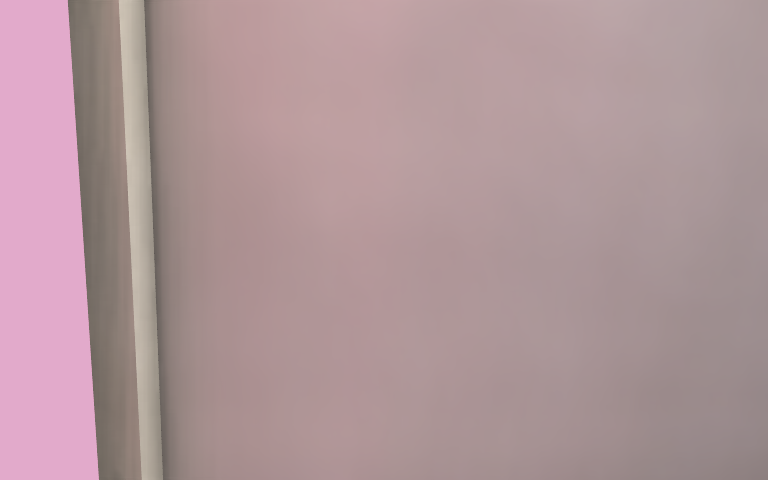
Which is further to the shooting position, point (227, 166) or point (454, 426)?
point (454, 426)

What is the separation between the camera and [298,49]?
285 mm

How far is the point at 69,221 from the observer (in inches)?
8.91

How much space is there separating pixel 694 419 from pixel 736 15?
0.319 meters

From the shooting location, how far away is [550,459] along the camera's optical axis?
34.3 centimetres

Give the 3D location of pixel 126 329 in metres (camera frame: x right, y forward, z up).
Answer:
(-0.176, 0.278, -0.061)

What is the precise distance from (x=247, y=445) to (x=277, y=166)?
223 mm

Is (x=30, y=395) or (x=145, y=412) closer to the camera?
(x=30, y=395)

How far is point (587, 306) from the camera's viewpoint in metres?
0.324

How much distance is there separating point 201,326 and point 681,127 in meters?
0.394

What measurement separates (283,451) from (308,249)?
0.168 metres

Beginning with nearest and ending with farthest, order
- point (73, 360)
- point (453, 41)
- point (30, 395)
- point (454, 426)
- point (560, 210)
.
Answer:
point (30, 395) → point (73, 360) → point (453, 41) → point (560, 210) → point (454, 426)

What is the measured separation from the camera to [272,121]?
291 mm

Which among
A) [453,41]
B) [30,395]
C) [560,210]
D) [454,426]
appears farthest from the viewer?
[454,426]

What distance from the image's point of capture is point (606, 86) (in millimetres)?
299

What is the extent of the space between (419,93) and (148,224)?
0.709 feet

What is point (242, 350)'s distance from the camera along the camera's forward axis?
31.5 centimetres

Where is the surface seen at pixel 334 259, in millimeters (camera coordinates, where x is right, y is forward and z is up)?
(-38, 308, -15)

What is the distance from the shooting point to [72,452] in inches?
9.27

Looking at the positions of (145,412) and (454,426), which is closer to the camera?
(145,412)

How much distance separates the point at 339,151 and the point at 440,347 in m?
0.171

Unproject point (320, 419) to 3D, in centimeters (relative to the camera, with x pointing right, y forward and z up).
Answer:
(-5.1, 32.7, -14.4)

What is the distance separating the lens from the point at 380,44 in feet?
0.942
